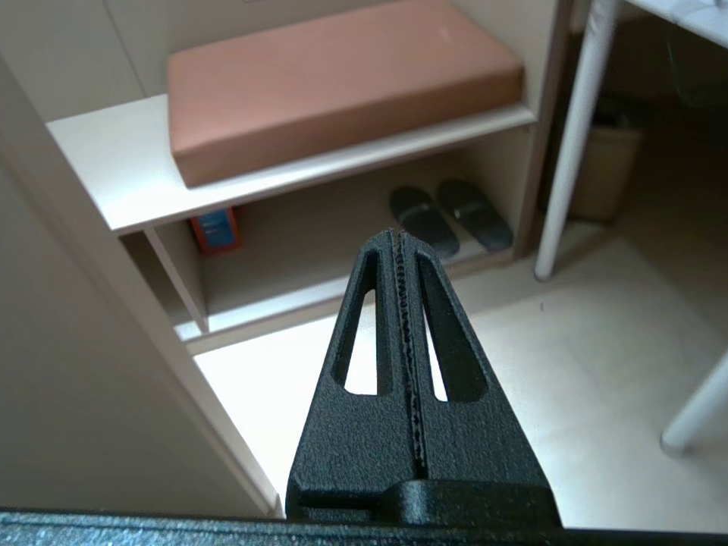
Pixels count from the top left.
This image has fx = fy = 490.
Does the spot at pixel (548, 271) lie beyond 70 cm of the camera? True or false? True
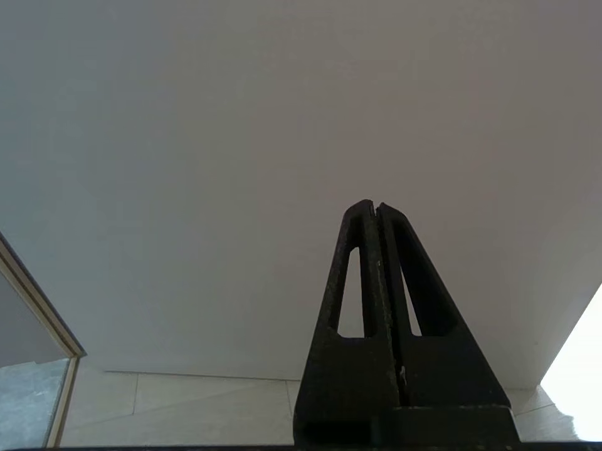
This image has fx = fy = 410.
Does the spot at pixel (264, 209) lie beyond 40 cm of the camera? True or false? True
